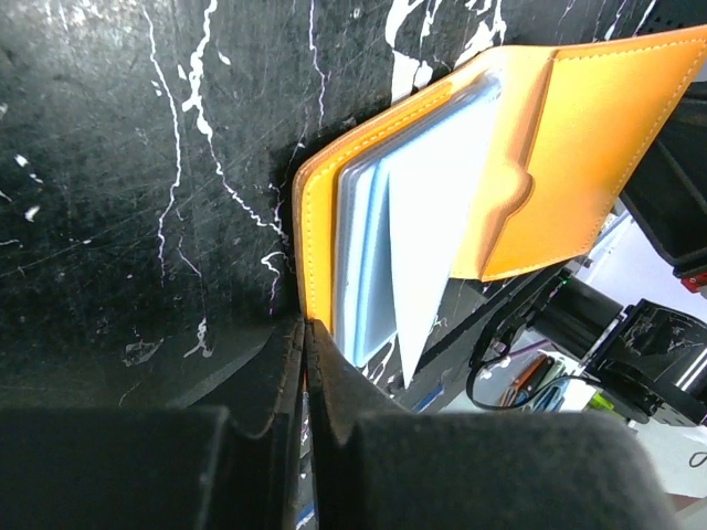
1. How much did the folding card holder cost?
Can't tell from the photo.
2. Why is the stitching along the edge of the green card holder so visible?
The card holder is orange, not green, and its stitching runs along the edge in plain view.
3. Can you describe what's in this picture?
An open orange card holder with clear plastic sleeves and a white piece sticking out lies on a black surface with white veins, with dark gripper fingers in front and black robotic-looking equipment to the right.
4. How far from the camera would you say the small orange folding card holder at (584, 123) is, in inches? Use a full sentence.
From the viewpoint of this photo, the small orange folding card holder at (584, 123) is 6.6 inches away.
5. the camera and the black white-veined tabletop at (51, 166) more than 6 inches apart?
No.
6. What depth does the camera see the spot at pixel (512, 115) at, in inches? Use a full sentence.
The distance between the lens and the spot at pixel (512, 115) is 6.4 inches.
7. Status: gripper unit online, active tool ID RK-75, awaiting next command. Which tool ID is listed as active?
The active tool ID is RK-75.
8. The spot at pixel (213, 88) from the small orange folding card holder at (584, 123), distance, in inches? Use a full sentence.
The real-world distance between the spot at pixel (213, 88) and the small orange folding card holder at (584, 123) is approximately 5.3 inches.
